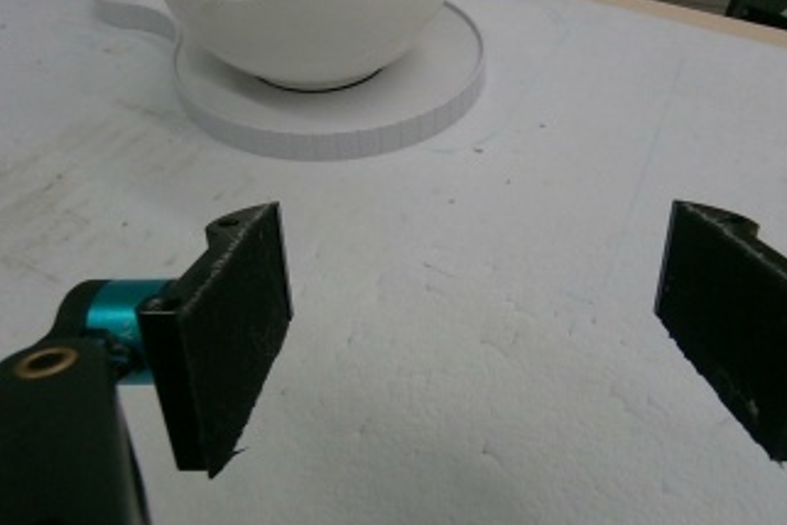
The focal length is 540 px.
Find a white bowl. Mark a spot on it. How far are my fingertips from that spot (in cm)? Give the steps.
Where the fingertips would meet: at (472, 295), depth ≈ 11.2 cm
White bowl: at (307, 28), depth ≈ 21.2 cm
Ahead = object depth − fingertip depth = 21.2 − 11.2 = 10.0 cm
Right of the fingertips ≈ -5.8 cm
Down from the fingertips ≈ -10.1 cm
Total distance = √(ahead² + right² + down²) = √(10.0² + (-5.8)² + (-10.1)²) = 15.4 cm
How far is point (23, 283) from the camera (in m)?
0.196
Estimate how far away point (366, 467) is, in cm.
15.5
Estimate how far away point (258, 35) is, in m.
0.214
